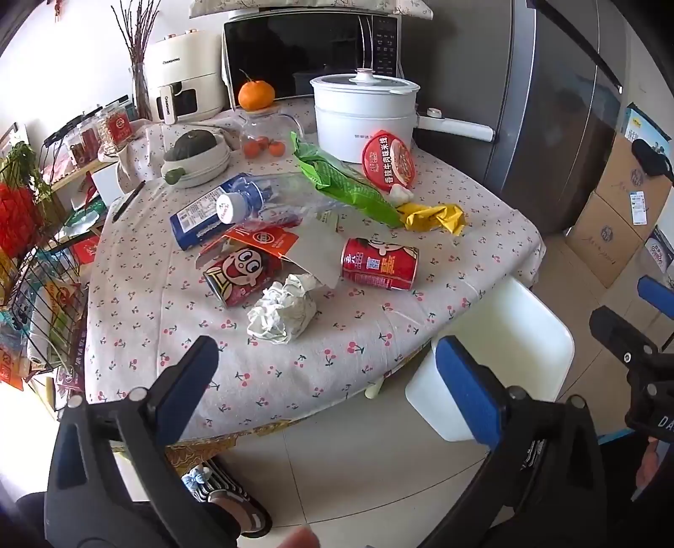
<question>How far from the camera would you say point x=361, y=56 is?
a: 26.1 cm
b: 13.4 cm
c: 51.1 cm
d: 99.8 cm</question>
<answer>c: 51.1 cm</answer>
<question>Which one is farther, camera-wise: point x=474, y=154 or point x=383, y=268?
a: point x=383, y=268
b: point x=474, y=154</question>
<answer>b: point x=474, y=154</answer>
<question>Is the gap between the camera and point x=184, y=88 smaller than 85 cm?
a: Yes
b: No</question>
<answer>a: Yes</answer>
<question>Which object lies further away from the lens, point x=255, y=191 or point x=283, y=46?
a: point x=283, y=46
b: point x=255, y=191</question>
<answer>a: point x=283, y=46</answer>
<question>What distance separates point x=173, y=308 from the camera?
a: 15.4 cm
b: 96.0 cm
c: 28.3 cm
d: 52.2 cm</question>
<answer>c: 28.3 cm</answer>
<question>Now find how far point x=184, y=88 is from point x=255, y=191.
a: 58.0 cm
b: 31.2 cm</question>
<answer>a: 58.0 cm</answer>
